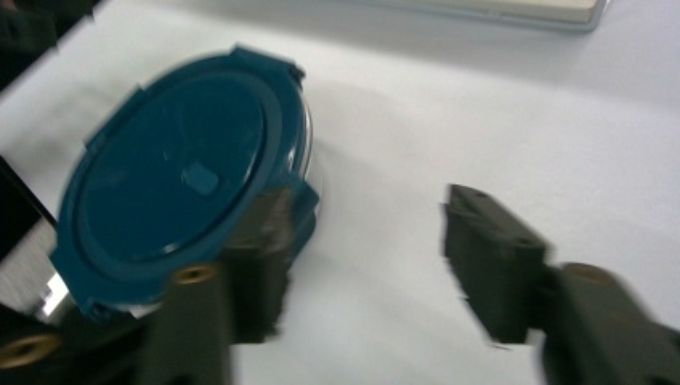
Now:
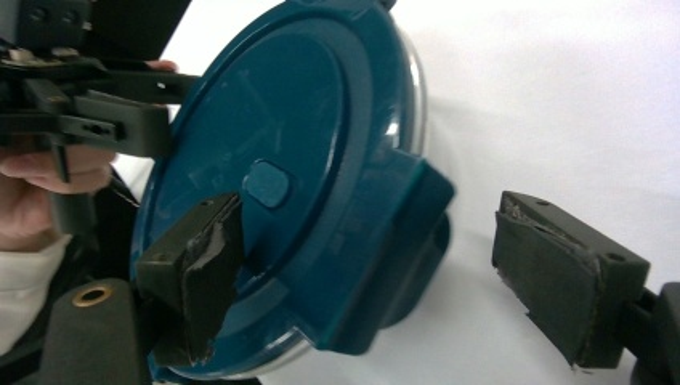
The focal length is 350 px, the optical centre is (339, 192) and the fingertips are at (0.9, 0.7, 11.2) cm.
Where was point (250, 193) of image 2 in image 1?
[188, 185]
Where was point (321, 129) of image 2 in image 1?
[246, 149]
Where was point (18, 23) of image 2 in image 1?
out of view
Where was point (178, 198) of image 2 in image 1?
[113, 179]
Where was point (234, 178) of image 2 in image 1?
[172, 174]
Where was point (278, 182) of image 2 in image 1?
[210, 180]
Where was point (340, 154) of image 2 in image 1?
[256, 167]
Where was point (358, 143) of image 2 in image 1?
[269, 161]
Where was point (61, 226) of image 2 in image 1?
out of view
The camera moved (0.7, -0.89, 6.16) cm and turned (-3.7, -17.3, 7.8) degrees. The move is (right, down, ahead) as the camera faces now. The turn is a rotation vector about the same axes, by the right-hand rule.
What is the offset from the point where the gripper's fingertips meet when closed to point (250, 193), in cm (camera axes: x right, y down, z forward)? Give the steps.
Same point in image 1: (188, 185)
Lens distortion: small
Without the rotation = (188, 185) rotated by (3.7, 17.3, -7.8) degrees = (301, 176)
Disparity in x = 301 − 250 = 51 px
Pixels from centre = 301 − 339 = -38 px
Depth = (focal length × move right − pixels from centre × move ahead) / disparity = (350 × 0.7 − (-38) × 6.16) / 51 = (245 − (-234.08)) / 51 = 479.08 / 51 = 9.4 cm
Right of the camera = (x − centre x) × depth / focal length = (250 − 339) × 9.4 / 350 = -2.4 cm
Down from the camera = (y − centre y) × depth / focal length = (193 − 192) × 9.4 / 350 = 0.0 cm
Offset = (right, down, depth) − fingertips = (-2.4, 0.0, 9.4) − (0.9, 0.7, 11.2) = (-3.3, -0.7, -1.8) cm
Would closing now pinch that exact spot? maybe
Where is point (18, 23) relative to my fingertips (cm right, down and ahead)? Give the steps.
Same point in image 1: out of view, so can't triangulate
Estimated depth ≈ 18.1 cm
Right of the camera = (x − centre x) × depth / focal length = (18 − 339) × 18.1 / 350 = -16.6 cm
Down from the camera = (y − centre y) × depth / focal length = (23 − 192) × 18.1 / 350 = -8.7 cm
Offset = (right, down, depth) − fingertips = (-16.6, -8.7, 18.1) − (0.9, 0.7, 11.2) = (-17.5, -9.4, 6.9) cm
Would closing now pinch that exact spot? no
